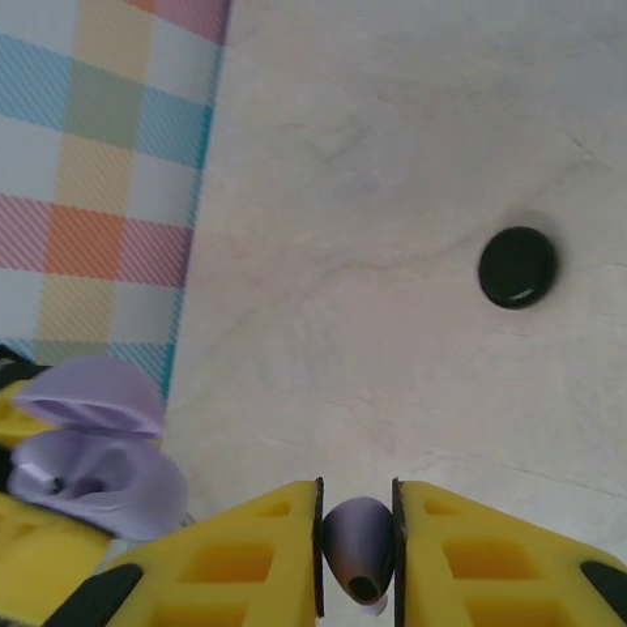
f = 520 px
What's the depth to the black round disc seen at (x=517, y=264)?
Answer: I'd estimate 29.9 cm.
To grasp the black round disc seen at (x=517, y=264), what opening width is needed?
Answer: 4.7 cm or so.
